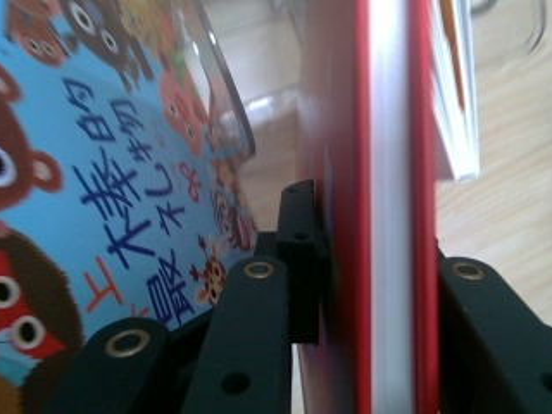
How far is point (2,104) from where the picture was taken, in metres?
0.111 metres from the camera.
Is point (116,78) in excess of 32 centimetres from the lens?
nope
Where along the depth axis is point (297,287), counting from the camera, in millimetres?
It's about 85 millimetres away.
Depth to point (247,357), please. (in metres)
Point (247,357) sits about 0.054 metres away.
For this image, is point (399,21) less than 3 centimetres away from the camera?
nope
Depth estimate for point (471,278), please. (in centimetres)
I'd say 7.0 centimetres.
